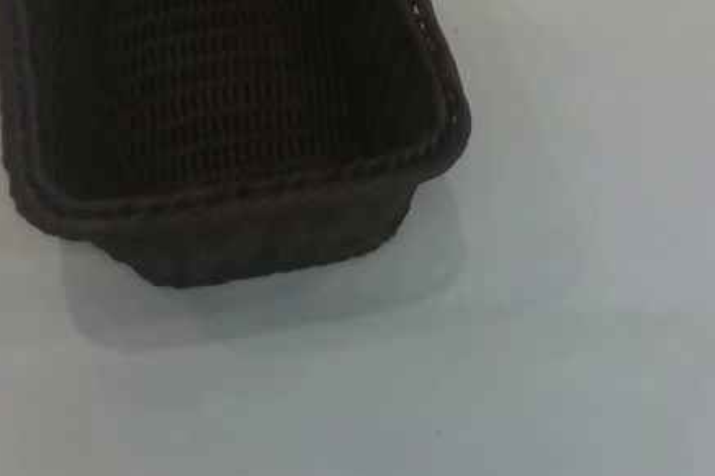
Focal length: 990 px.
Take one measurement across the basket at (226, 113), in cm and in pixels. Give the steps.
True span ≈ 19.9 cm
Edge pixels: (2, 116), (468, 116)
Span in pixels = 468 − 2 = 466 px
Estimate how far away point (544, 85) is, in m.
0.60
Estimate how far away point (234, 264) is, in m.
0.48
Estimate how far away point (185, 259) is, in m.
0.45
